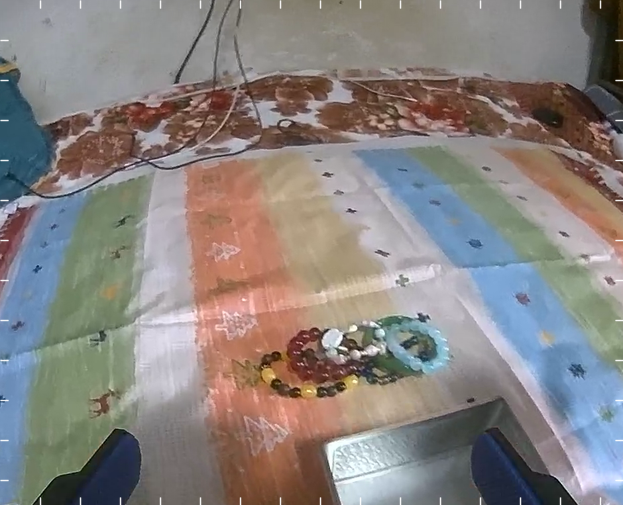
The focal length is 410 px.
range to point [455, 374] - 355 millimetres
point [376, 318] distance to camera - 415 millimetres
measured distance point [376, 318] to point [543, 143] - 807 millimetres
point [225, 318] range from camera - 412 millimetres
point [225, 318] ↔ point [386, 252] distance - 216 millimetres
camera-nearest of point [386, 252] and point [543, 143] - point [386, 252]
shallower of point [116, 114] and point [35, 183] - point [35, 183]
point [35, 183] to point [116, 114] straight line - 285 millimetres
